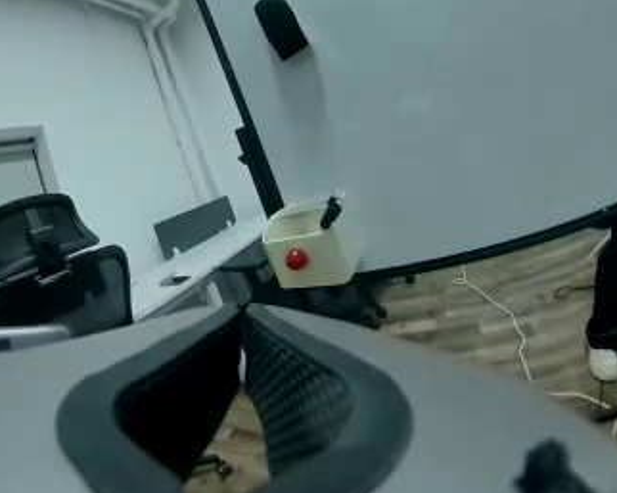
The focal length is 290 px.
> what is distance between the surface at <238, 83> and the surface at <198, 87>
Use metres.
about 2.166 m
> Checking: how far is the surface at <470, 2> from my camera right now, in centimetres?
about 28.8 cm
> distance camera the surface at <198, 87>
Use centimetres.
about 213.5 cm
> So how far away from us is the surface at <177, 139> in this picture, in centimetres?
about 211.6 cm
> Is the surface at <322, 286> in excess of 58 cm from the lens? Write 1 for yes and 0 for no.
0
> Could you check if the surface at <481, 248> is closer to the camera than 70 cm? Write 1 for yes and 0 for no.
1
